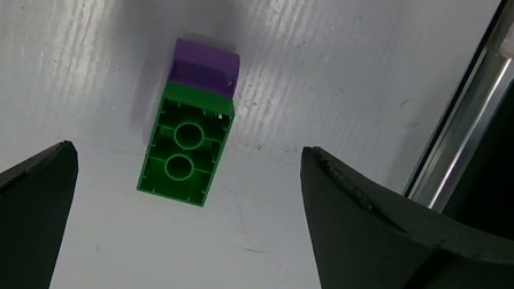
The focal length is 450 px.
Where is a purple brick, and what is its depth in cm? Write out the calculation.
Location: (202, 67)
Opposite edges: (173, 59), (237, 75)
Span in pixels = √((237 − 173)² + (75 − 59)²) = 66 px
True span ≈ 3.1 cm
Depth = focal length × true span ÷ span in pixels = 450 × 3.1 ÷ 66 = 21.1 cm
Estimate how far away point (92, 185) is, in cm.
24.6
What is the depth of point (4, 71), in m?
0.221
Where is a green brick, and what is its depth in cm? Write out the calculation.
Location: (190, 132)
Opposite edges: (172, 198), (202, 91)
Span in pixels = √((202 − 172)² + (198 − 91)²) = 111 px
True span ≈ 4.9 cm
Depth = focal length × true span ÷ span in pixels = 450 × 4.9 ÷ 111 = 19.9 cm
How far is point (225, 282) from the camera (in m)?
0.274
